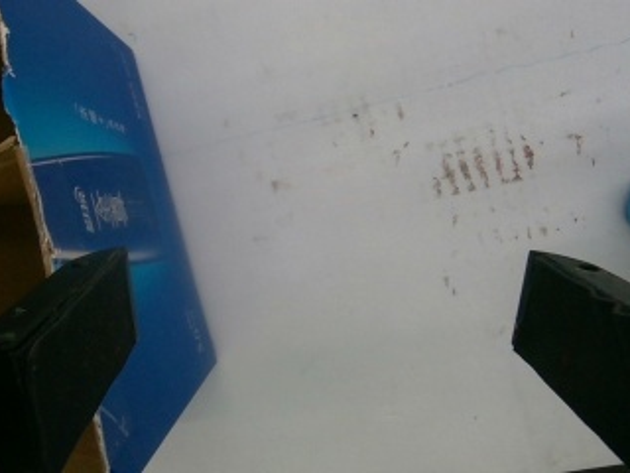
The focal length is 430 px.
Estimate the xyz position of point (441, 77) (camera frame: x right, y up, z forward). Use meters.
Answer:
(0.089, 0.112, 0.309)

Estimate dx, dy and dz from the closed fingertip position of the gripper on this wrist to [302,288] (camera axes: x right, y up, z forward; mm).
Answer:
(-10, -32, 209)

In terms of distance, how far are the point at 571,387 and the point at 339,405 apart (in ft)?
0.884

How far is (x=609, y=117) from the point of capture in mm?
311

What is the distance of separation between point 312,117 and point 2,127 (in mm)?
216

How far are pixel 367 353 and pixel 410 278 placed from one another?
6.6cm

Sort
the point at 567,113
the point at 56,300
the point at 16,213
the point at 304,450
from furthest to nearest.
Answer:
the point at 304,450, the point at 567,113, the point at 16,213, the point at 56,300

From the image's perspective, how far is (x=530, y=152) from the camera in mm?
313

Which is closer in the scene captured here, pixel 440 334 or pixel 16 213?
pixel 16 213

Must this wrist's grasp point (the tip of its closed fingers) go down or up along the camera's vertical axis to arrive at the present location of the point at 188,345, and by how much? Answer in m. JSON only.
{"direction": "down", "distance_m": 0.065}

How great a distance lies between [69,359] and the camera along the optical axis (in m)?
0.068

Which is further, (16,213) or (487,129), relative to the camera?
(487,129)

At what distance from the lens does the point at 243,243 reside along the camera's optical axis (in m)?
0.320

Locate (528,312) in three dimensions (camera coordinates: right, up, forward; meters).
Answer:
(0.046, -0.017, 0.097)

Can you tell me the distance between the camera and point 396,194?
1.038 ft

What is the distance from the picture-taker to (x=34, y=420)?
0.193 feet

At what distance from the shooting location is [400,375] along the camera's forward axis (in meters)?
0.330

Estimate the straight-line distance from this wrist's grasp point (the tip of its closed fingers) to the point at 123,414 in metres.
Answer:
0.130

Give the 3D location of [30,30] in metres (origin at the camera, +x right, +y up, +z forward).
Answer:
(-0.124, 0.090, 0.176)

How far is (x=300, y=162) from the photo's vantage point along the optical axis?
0.314 meters

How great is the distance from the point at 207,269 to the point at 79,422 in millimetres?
254

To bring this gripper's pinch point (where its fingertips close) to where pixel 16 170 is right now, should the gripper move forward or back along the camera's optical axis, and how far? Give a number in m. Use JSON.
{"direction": "forward", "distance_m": 0.066}

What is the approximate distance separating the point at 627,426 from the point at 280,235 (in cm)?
26.0

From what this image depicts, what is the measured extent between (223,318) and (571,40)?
0.316 metres

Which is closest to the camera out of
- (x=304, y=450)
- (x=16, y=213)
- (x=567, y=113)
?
(x=16, y=213)

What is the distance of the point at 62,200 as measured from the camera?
0.172 meters

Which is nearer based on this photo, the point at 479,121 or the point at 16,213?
the point at 16,213
